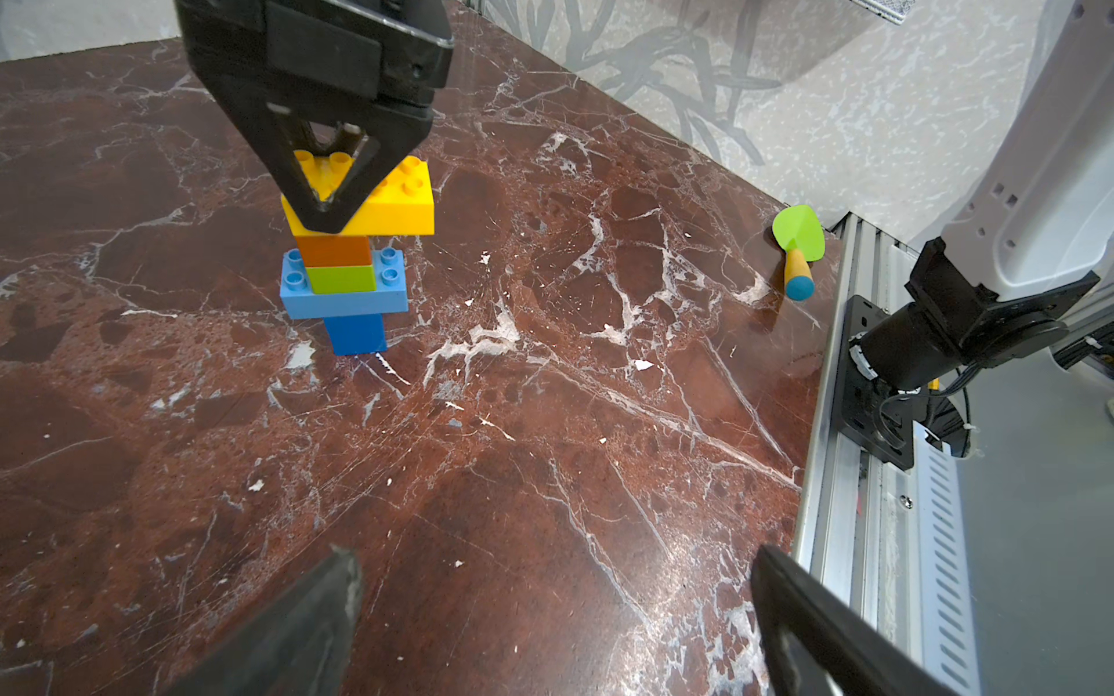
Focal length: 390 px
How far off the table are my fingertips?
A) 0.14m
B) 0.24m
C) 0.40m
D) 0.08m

A

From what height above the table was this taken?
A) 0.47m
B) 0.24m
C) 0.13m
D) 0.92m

B

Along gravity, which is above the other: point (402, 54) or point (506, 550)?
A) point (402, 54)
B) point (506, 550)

A

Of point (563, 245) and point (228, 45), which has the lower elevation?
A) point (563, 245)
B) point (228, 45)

A

